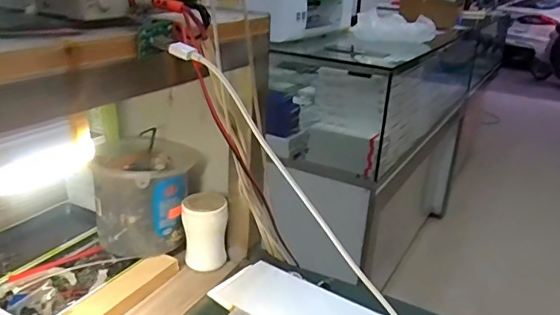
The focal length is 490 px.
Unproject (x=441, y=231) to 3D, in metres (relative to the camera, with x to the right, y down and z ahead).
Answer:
(0.782, 0.355, 2.357)

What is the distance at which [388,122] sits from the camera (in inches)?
46.14

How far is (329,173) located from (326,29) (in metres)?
0.528

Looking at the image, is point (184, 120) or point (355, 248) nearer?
point (184, 120)

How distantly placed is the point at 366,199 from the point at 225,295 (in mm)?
733

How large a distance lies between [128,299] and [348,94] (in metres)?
0.797

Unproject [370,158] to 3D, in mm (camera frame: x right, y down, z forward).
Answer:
(218, 3, 1181)

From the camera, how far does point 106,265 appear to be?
1.929 ft

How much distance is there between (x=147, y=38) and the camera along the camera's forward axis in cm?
36.5

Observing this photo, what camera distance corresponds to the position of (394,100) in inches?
46.93

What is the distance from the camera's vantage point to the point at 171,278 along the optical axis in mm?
573

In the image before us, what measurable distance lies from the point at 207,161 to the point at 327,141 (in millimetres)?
621

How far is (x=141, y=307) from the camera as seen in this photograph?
0.521 m

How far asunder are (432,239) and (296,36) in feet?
4.608

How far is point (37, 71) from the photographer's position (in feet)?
0.992

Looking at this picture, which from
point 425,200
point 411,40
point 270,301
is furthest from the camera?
point 425,200

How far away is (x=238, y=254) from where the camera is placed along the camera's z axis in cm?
60.9

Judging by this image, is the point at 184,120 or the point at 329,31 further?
the point at 329,31

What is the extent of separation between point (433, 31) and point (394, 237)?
26.52 inches

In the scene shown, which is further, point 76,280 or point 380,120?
point 380,120

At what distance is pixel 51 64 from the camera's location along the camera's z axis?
305 mm

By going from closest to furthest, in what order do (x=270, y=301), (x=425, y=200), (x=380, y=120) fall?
(x=270, y=301)
(x=380, y=120)
(x=425, y=200)

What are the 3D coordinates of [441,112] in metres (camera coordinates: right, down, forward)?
(0.596, -0.166, 1.805)
